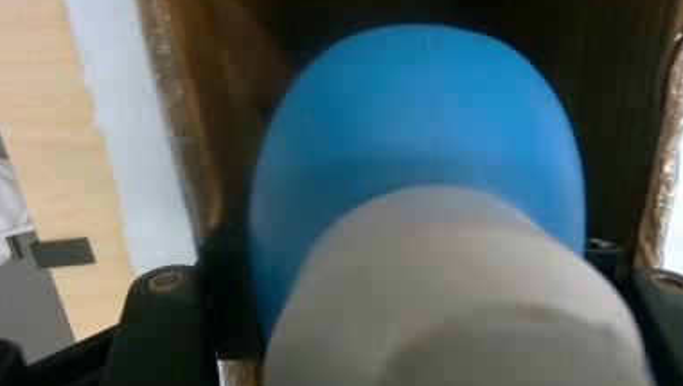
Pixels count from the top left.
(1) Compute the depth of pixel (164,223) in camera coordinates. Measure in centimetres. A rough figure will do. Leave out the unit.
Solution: 27
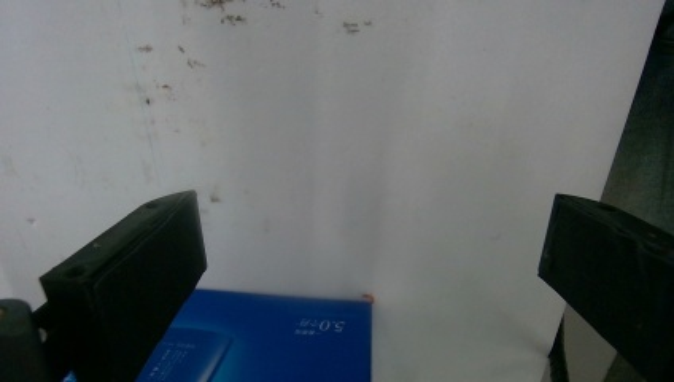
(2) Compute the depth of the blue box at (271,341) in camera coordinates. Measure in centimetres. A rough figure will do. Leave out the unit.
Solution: 23
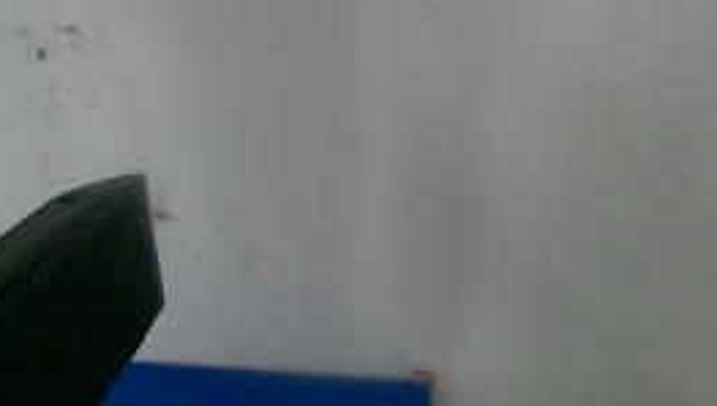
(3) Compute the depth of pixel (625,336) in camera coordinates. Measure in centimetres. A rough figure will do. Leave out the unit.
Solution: 25
